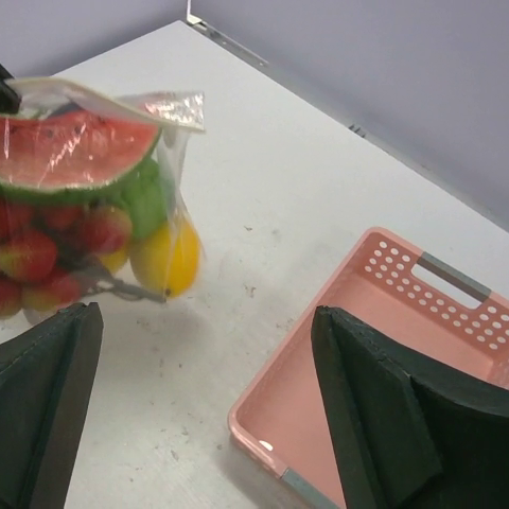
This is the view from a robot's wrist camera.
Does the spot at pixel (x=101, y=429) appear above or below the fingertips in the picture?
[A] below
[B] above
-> A
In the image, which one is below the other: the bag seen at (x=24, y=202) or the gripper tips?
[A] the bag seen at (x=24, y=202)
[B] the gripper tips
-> B
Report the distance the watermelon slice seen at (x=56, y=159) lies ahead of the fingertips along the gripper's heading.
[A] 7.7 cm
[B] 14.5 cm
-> B
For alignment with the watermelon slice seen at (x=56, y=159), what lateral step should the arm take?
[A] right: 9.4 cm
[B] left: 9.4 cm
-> B
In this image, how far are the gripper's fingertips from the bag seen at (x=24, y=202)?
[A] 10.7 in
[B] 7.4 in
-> B
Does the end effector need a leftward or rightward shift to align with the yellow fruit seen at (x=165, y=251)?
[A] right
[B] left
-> B
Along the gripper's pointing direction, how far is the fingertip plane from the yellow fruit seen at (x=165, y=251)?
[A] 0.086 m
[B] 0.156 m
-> B
